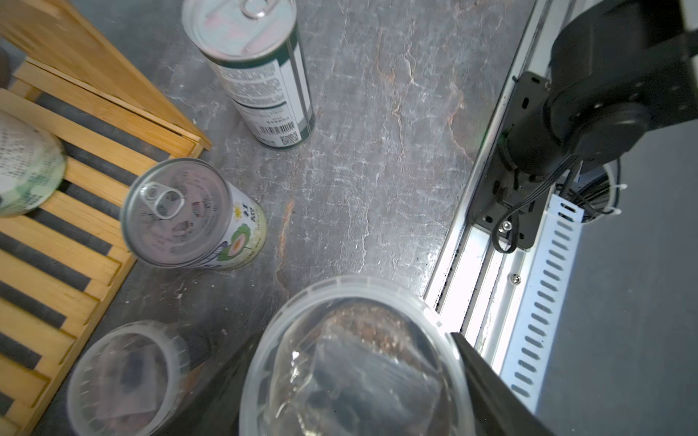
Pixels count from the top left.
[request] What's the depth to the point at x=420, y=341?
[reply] It's roughly 7.2 centimeters from the lens.
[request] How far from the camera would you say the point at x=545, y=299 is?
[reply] 24.8 centimeters.
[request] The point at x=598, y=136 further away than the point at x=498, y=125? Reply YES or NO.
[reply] NO
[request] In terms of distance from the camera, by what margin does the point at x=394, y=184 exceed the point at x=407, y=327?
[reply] 19.6 centimeters more distance.
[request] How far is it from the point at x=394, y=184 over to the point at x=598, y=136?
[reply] I'd say 16.1 centimeters.
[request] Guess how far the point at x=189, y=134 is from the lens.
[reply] The camera is 25.0 centimeters from the point at x=189, y=134.
